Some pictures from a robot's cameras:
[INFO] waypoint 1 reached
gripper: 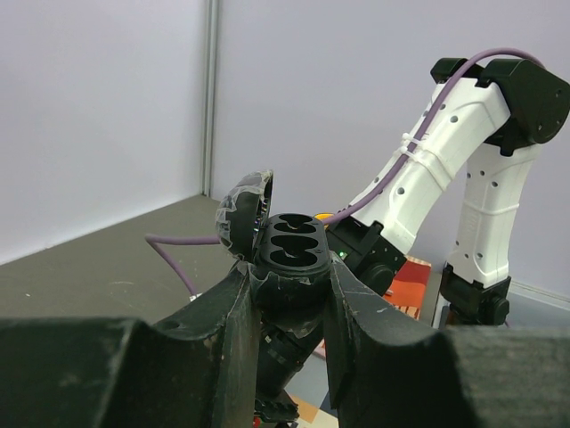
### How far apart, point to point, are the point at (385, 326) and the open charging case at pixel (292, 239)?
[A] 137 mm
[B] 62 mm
[B] 62 mm

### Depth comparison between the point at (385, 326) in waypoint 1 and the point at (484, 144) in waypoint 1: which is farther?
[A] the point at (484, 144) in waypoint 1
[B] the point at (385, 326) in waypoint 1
[A] the point at (484, 144) in waypoint 1

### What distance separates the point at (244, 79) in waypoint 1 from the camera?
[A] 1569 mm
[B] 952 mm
[B] 952 mm

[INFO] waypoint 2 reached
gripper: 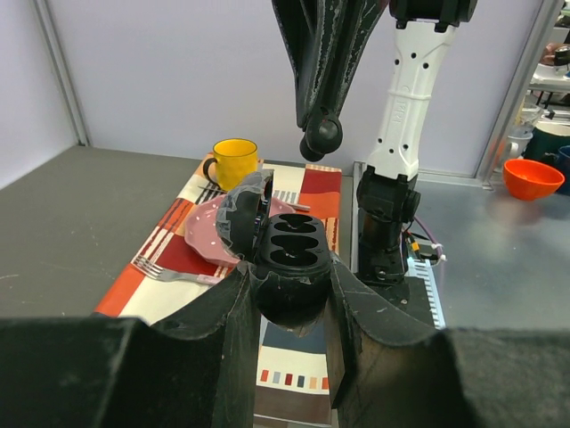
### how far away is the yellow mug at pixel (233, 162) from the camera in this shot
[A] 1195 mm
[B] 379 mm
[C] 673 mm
[C] 673 mm

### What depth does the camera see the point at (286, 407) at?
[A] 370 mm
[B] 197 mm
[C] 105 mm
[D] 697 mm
[A] 370 mm

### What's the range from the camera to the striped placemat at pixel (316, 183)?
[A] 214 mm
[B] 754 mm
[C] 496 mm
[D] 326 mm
[B] 754 mm

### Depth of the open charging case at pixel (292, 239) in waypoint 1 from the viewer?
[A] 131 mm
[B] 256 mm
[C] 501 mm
[A] 131 mm

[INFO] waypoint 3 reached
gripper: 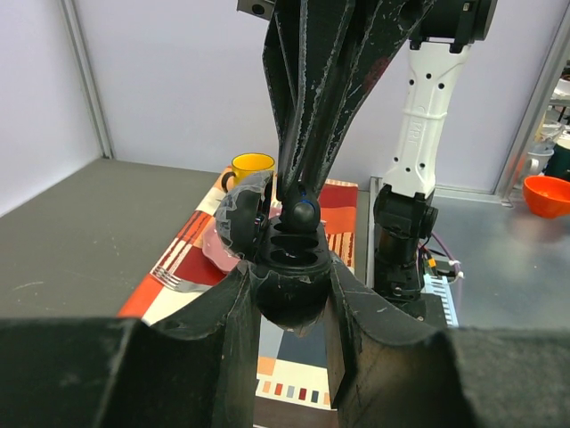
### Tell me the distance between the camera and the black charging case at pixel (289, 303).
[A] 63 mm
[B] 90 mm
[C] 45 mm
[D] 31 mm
[B] 90 mm

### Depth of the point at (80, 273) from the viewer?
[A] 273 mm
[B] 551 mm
[B] 551 mm

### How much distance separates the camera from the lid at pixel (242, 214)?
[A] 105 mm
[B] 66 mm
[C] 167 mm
[A] 105 mm

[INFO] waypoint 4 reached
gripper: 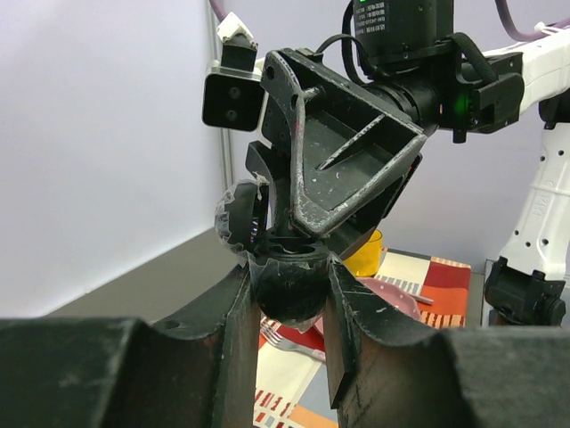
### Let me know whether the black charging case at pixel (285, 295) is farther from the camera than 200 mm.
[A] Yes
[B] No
[B] No

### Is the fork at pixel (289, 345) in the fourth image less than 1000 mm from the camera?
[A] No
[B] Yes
[B] Yes

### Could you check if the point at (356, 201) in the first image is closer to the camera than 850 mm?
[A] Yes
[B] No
[A] Yes

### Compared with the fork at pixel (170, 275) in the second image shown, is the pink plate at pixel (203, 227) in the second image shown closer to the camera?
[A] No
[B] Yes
[A] No

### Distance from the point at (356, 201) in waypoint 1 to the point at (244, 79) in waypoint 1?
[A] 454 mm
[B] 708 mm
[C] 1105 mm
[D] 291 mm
[B] 708 mm

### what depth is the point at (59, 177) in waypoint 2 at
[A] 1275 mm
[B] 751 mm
[B] 751 mm

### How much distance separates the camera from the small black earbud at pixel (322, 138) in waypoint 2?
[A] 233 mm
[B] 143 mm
[B] 143 mm

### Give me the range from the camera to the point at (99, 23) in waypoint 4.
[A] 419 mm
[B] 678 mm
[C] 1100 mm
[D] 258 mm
[B] 678 mm

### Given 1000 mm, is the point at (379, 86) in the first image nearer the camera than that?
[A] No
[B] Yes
[B] Yes

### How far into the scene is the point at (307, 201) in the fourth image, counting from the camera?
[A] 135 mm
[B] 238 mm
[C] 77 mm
[A] 135 mm

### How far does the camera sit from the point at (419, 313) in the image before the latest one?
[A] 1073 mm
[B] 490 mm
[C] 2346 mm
[B] 490 mm

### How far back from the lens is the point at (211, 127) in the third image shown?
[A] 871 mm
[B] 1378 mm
[A] 871 mm

